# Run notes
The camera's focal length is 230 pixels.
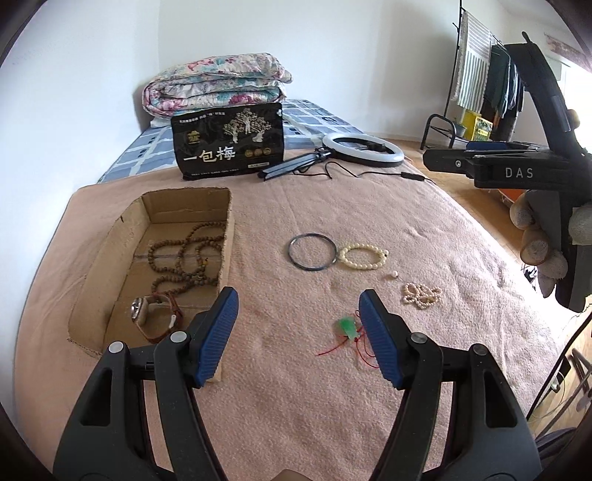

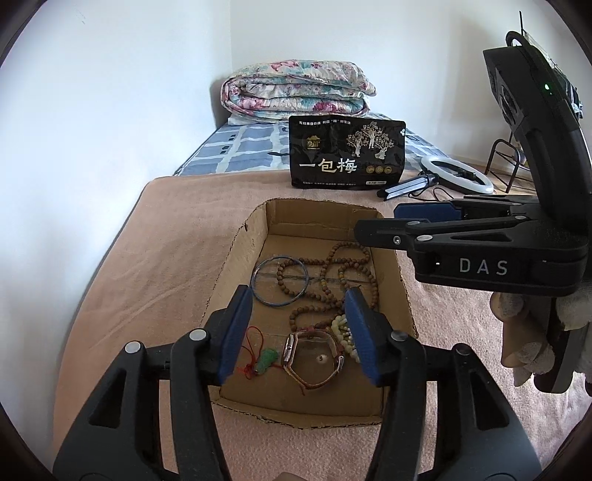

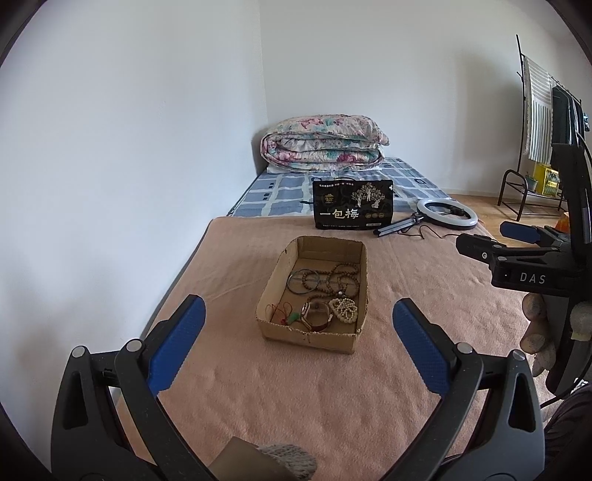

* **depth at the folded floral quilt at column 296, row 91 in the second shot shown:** 0.907m.
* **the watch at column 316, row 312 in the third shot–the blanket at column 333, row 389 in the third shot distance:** 0.151m.
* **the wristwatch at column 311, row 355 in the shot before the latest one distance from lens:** 0.198m.
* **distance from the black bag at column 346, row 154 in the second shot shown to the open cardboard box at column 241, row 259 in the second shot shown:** 0.290m.
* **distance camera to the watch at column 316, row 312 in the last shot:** 0.402m.
